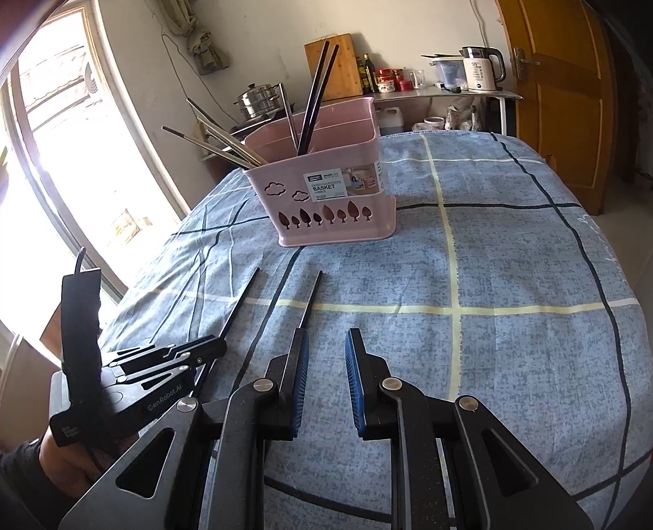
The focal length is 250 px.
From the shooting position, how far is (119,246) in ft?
9.77

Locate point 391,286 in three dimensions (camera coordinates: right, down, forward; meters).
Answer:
(0.059, 0.011, 0.219)

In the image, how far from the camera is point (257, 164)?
10.03 inches

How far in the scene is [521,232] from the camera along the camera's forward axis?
20.4 cm

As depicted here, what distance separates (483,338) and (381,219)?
6.35 inches

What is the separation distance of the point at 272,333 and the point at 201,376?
8.4 cm

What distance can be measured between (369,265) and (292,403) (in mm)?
187

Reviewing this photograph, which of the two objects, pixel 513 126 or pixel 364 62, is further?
pixel 364 62

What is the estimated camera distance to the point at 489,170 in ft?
0.99

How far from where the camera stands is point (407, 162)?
385mm

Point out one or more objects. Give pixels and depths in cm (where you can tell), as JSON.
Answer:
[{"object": "cutting board", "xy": [333, 65]}, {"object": "bright window", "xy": [61, 171]}, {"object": "wooden door", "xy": [567, 102]}, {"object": "kettle", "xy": [482, 69]}, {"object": "tablecloth", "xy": [490, 285], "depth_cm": 18.1}]

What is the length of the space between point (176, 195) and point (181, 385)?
1528 mm

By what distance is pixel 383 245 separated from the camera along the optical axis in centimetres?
25.7

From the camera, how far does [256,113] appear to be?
1.23m

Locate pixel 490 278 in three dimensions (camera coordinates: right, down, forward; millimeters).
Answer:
(144, 4, 185)

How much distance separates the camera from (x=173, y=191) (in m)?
1.28

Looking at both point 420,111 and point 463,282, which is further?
point 420,111

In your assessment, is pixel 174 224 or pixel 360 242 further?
pixel 174 224
